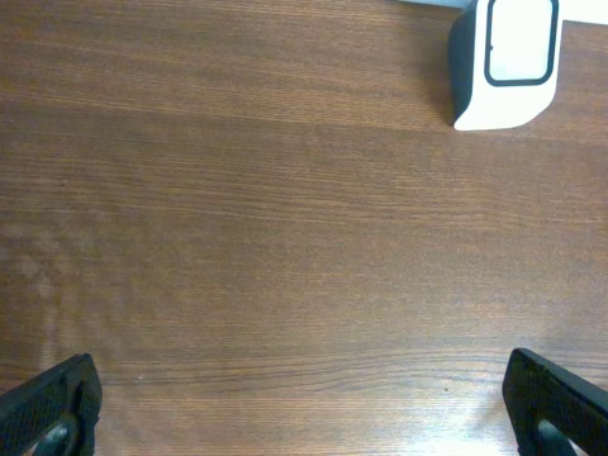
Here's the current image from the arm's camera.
Quick one: depth of the surface at <115, 266> in centimetres? Just the number.

39.7

Which is at a greater distance from the camera, the surface at <67, 380> or the surface at <310, 260>?

surface at <310, 260>

Guess how far the surface at <308, 74> is from the lens. Use centimetres. Just the number.

43.7

Less than 100 centimeters between the lens and the surface at <417, 267>?

Yep.

How far away does the surface at <52, 170> sit from the point where this was shot in centimetres? Just the number.

39.8

